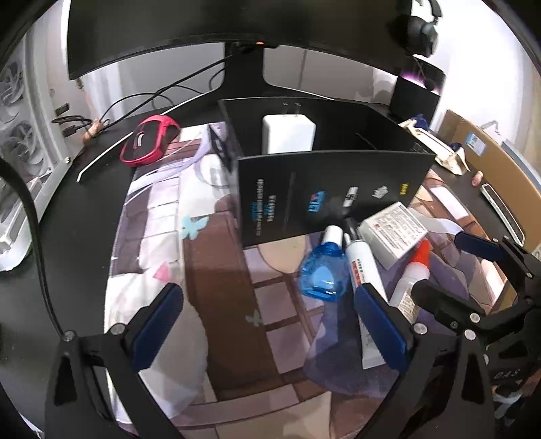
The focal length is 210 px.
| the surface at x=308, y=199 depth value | 130mm |
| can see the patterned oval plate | no |
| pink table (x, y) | pink table not visible |
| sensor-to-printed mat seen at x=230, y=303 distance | 122mm |
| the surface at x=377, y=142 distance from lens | 205mm |
